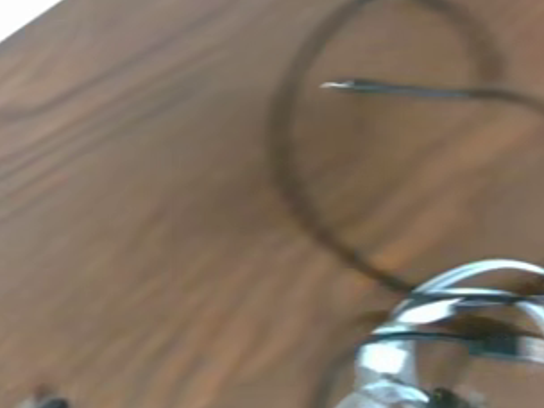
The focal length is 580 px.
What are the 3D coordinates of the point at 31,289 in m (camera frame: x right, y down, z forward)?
(-0.164, 0.058, 0.382)

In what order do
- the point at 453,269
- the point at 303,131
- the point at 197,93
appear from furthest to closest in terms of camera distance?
the point at 197,93
the point at 303,131
the point at 453,269

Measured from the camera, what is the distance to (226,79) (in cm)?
43.1

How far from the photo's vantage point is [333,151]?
1.282ft

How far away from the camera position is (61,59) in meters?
0.468

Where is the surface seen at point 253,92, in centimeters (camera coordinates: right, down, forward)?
(-1.4, -7.9, 42.2)

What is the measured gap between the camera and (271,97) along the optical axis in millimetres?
417

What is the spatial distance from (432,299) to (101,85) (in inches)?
11.44

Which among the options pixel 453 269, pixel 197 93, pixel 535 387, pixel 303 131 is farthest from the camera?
pixel 197 93

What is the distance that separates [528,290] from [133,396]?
23.7 cm

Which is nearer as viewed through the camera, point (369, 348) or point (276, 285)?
point (369, 348)

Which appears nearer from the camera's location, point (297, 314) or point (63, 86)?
point (297, 314)

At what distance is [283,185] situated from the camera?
38.6 centimetres

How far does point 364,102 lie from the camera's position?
1.323ft

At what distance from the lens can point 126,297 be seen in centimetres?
36.9

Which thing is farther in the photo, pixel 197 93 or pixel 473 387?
pixel 197 93

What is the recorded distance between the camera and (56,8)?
0.494m

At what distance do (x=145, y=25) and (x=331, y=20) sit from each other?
0.484ft

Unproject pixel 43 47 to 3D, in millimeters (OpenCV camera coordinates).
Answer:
(-189, -129, 477)

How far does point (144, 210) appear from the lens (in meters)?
0.395

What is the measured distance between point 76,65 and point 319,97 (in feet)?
0.654

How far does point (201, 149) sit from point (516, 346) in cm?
23.3

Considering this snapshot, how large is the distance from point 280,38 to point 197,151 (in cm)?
10.7
